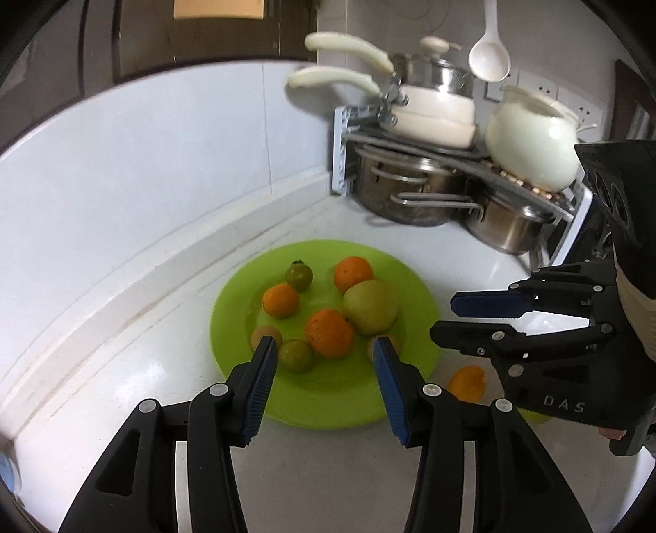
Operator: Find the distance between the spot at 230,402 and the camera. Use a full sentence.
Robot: The spot at 230,402 has a depth from the camera of 0.074 metres.
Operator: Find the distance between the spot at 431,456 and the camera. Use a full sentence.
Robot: The spot at 431,456 has a depth from the camera of 0.048 metres.
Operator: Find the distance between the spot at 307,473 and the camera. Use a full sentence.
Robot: The spot at 307,473 has a depth from the camera of 0.143 metres.
